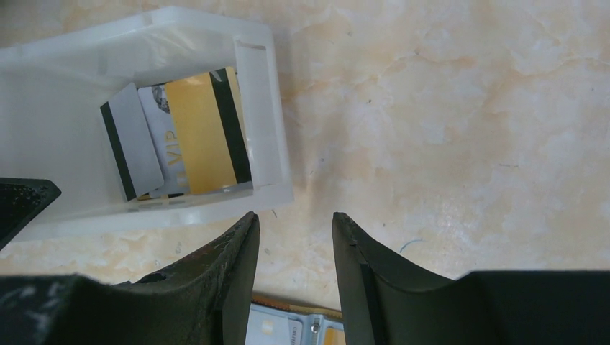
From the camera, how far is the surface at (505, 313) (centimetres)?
From the lens, the surface at (505, 313) is about 3cm away.
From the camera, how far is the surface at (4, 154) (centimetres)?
From the lens, the surface at (4, 154) is about 19cm away.
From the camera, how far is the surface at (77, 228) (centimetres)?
From the lens, the surface at (77, 228) is about 18cm away.
